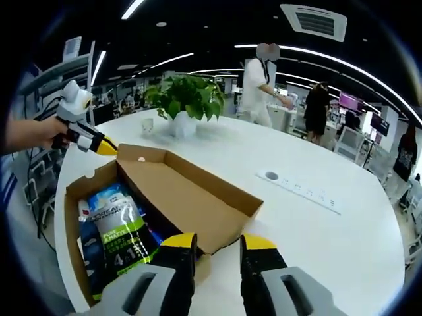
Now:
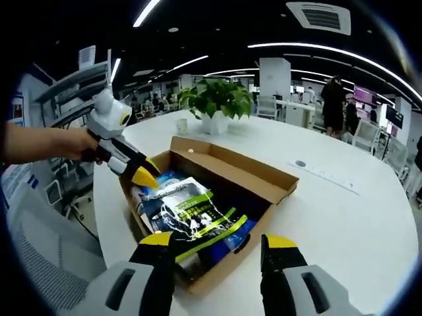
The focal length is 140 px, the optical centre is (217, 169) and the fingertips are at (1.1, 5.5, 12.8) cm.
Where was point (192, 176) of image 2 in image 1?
[132, 194]
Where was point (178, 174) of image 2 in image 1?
[123, 188]
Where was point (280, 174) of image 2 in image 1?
[241, 195]
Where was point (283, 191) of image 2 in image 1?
[241, 218]
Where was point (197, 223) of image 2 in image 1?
[121, 260]
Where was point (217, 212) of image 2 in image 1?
[142, 249]
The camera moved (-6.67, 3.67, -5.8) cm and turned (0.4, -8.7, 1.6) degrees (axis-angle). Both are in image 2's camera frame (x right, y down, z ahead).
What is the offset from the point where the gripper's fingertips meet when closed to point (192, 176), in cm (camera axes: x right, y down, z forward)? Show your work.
In image 1: (132, 194)
Lens distortion: too large to triangulate
Estimated depth ≈ 31.2 cm
Right of the camera = (x - centre x) × depth / focal length = (192 - 217) × 31.2 / 140 = -5.6 cm
Down from the camera = (y - centre y) × depth / focal length = (176 - 169) × 31.2 / 140 = 1.6 cm
From the fingertips = (right, down, depth) - fingertips = (-5.6, 1.6, 31.2) - (1.1, 5.5, 12.8) = (-6.7, -3.9, 18.4) cm
Would closing now pinch that exact spot? no
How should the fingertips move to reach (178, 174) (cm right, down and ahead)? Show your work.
In image 1: (123, 188)
Lens distortion: too large to triangulate
Estimated depth ≈ 34.9 cm
Right of the camera ≈ -10.0 cm
Down from the camera ≈ 1.3 cm
From the fingertips = (right, down, depth) - fingertips = (-10.0, 1.3, 34.9) - (1.1, 5.5, 12.8) = (-11.1, -4.2, 22.1) cm
Would closing now pinch that exact spot? no
